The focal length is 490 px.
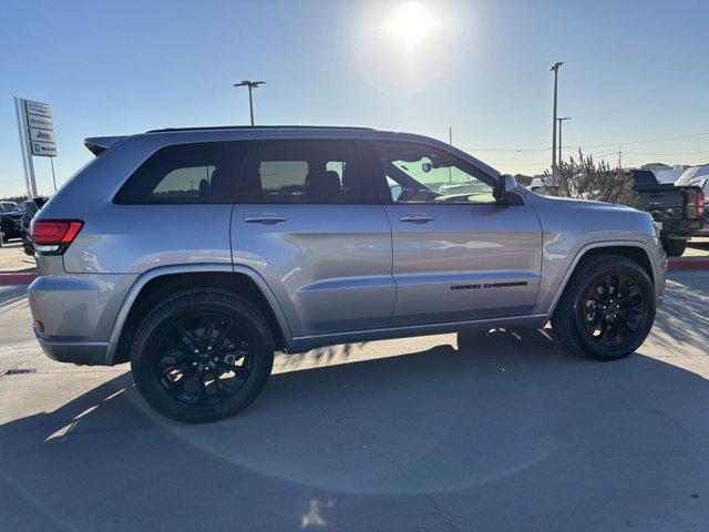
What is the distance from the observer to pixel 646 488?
2.50 metres

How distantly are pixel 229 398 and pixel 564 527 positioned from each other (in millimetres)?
2172

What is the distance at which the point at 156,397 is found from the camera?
3.24 meters

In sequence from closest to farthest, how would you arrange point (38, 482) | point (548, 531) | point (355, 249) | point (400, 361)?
point (548, 531), point (38, 482), point (355, 249), point (400, 361)

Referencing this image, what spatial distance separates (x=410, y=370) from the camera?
13.8ft

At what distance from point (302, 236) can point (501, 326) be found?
1856 millimetres

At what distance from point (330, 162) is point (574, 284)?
7.45 ft

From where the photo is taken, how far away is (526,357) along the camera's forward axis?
441 centimetres

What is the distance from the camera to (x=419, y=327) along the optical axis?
12.3ft

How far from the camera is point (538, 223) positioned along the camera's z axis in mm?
3900

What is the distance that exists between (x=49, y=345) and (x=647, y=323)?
4.66m

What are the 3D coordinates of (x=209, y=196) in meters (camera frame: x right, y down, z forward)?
(-0.99, -0.47, 3.33)

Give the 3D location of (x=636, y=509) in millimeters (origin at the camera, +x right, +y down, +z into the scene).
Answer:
(1355, 1169, 2350)

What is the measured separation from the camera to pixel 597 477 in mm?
2604

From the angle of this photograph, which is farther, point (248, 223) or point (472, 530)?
point (248, 223)

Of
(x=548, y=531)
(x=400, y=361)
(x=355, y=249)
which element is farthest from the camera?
(x=400, y=361)

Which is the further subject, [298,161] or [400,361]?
[400,361]

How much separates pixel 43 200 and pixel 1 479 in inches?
449

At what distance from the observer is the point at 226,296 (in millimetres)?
3324

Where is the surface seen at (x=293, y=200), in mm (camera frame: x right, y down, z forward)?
(-435, -467, 3461)

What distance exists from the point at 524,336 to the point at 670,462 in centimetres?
233

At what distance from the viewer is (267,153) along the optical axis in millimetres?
3521
